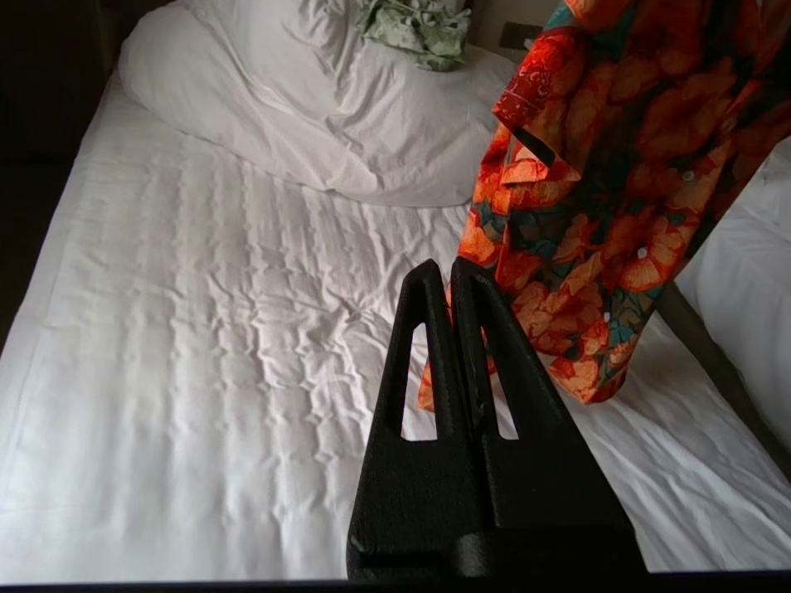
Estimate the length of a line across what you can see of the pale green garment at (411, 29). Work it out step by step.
True span ≈ 23.1 cm
Opposite edges: (356, 20), (465, 39)
Span in pixels = √((465 - 356)² + (39 - 20)²) = 111 px
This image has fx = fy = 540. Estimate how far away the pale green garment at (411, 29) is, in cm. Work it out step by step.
Distance = focal length × true span / span in pixels = 540 × 23.1 / 111 = 112.4 cm
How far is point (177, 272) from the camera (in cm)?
90.9
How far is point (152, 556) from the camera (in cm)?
57.4
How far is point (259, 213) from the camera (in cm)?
108.2
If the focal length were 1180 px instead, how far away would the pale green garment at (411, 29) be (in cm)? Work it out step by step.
Distance = focal length × true span / span in pixels = 1180 × 23.1 / 111 = 245.6 cm
